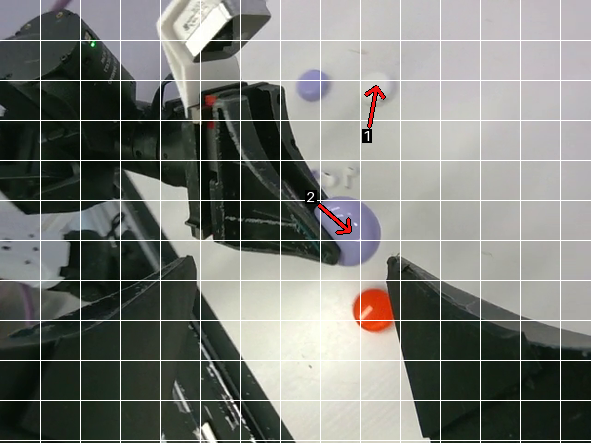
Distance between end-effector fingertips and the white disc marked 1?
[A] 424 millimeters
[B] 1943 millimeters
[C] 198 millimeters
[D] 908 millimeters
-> A
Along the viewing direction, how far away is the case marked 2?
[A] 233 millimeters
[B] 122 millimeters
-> A
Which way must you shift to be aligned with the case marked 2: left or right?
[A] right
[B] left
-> A
